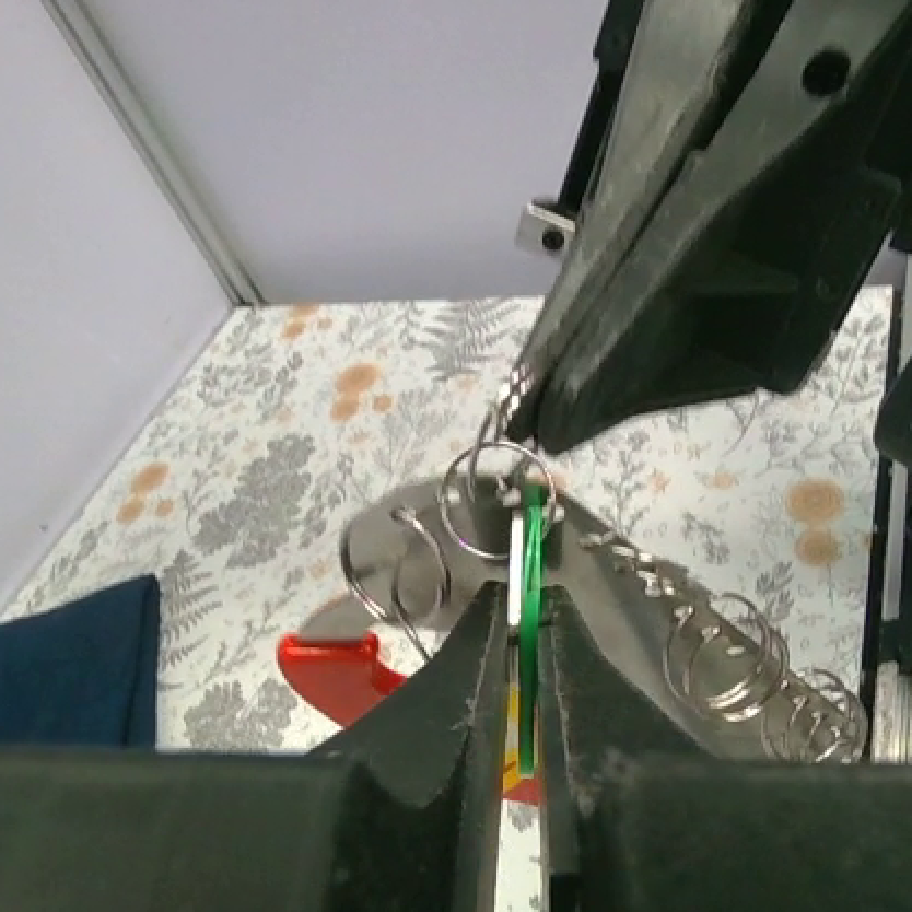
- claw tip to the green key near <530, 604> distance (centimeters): 2.2
